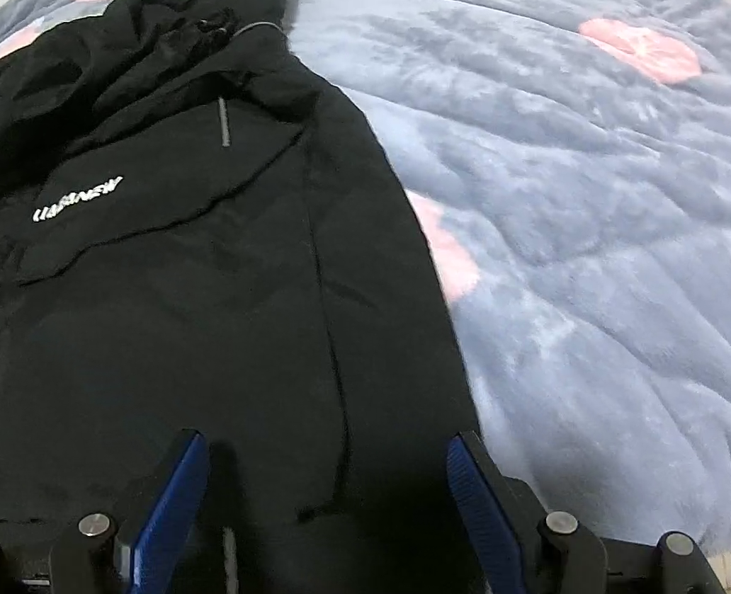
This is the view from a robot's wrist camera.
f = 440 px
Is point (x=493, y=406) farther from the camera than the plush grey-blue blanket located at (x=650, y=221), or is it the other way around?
The plush grey-blue blanket located at (x=650, y=221).
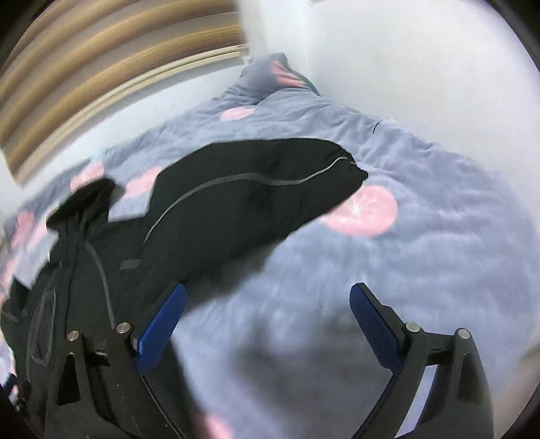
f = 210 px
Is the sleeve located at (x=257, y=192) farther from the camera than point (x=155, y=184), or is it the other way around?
Point (x=155, y=184).
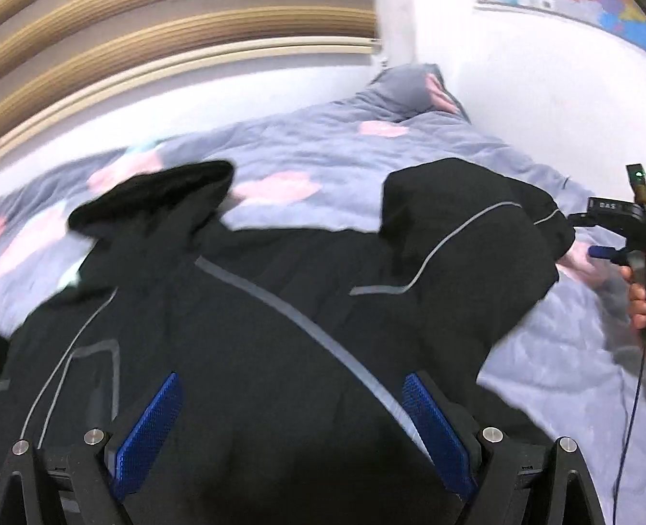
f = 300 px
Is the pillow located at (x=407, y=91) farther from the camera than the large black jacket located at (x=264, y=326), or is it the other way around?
The pillow.
